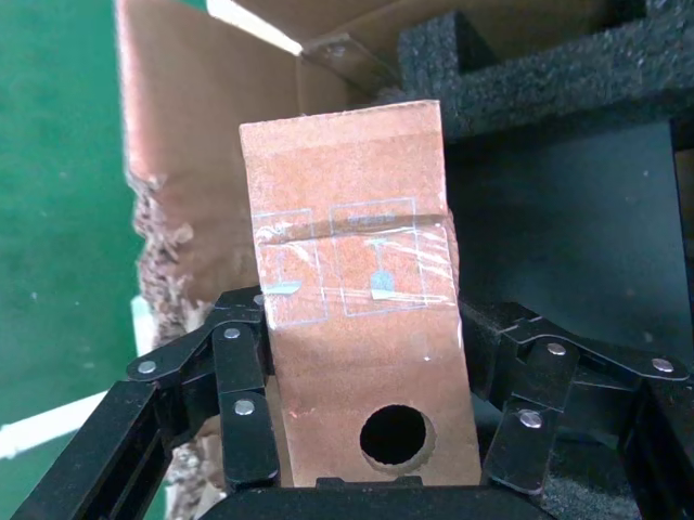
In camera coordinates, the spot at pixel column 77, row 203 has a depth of 48 centimeters.
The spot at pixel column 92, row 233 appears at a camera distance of 49 centimeters.
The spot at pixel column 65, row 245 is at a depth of 49 centimeters.
